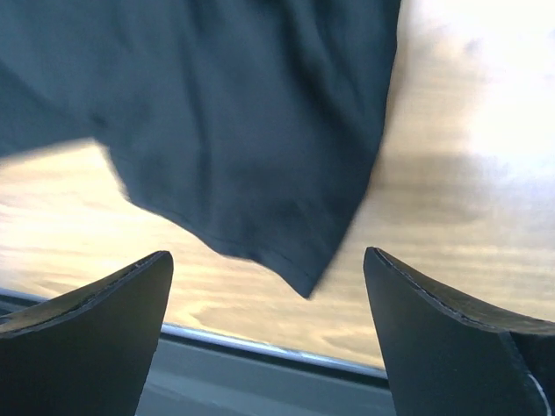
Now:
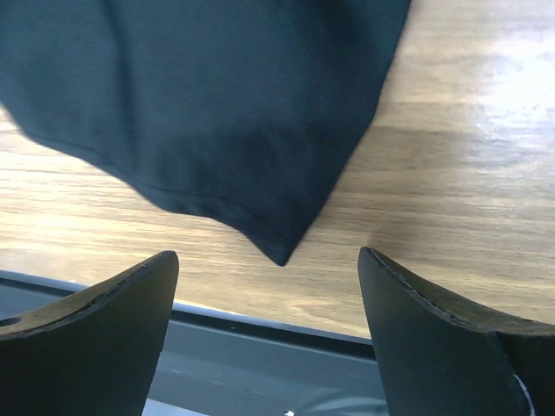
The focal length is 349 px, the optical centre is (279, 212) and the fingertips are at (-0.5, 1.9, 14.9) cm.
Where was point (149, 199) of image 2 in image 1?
[211, 248]
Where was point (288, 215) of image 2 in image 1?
[311, 259]
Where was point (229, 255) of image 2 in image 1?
[268, 293]
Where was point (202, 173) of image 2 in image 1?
[249, 227]
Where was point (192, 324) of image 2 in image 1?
[233, 356]
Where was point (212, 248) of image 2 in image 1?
[255, 288]
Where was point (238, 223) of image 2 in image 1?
[275, 265]
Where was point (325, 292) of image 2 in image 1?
[343, 324]
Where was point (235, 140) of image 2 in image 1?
[274, 204]
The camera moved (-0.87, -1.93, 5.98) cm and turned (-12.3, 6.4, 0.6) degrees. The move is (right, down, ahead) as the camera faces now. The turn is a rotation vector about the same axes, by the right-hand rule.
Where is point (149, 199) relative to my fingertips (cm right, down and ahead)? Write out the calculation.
Same point in image 1: (211, 248)
Lens distortion: small
With the camera's turn undone = (211, 248) rotated by (12.3, -6.4, -0.6) degrees = (169, 174)
Shift in y = 174 - 199 = -25 px
Pixels from centre = 174 - 212 = -38 px
Depth = (focal length * move down - pixels from centre * move ahead) / shift = (349 * (-1.93) - (-38) * 5.98) / (-25) = (-673.57 - (-227.24)) / (-25) = -446.33 / (-25) = 17.9 cm
Right of the camera = (x - centre x) * depth / focal length = (149 - 279) * 17.9 / 349 = -6.7 cm
Down from the camera = (y - centre y) * depth / focal length = (199 - 212) * 17.9 / 349 = -0.7 cm
Offset = (right, down, depth) - fingertips = (-6.7, -0.7, 17.9) - (-0.5, 1.9, 14.9) = (-6.2, -2.6, 3.0) cm
Between the fingers? no
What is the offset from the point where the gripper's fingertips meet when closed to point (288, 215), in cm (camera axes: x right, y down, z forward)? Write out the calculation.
Same point in image 1: (311, 259)
Lens distortion: small
With the camera's turn undone = (311, 259) rotated by (12.3, -6.4, -0.6) degrees = (272, 183)
Shift in y = 183 - 215 = -32 px
Pixels from centre = 183 - 212 = -29 px
Depth = (focal length * move down - pixels from centre * move ahead) / shift = (349 * (-1.93) - (-29) * 5.98) / (-32) = (-673.57 - (-173.42)) / (-32) = -500.15 / (-32) = 15.6 cm
Right of the camera = (x - centre x) * depth / focal length = (288 - 279) * 15.6 / 349 = 0.4 cm
Down from the camera = (y - centre y) * depth / focal length = (215 - 212) * 15.6 / 349 = 0.1 cm
Offset = (right, down, depth) - fingertips = (0.4, 0.1, 15.6) - (-0.5, 1.9, 14.9) = (0.9, -1.8, 0.7) cm
Between the fingers? no
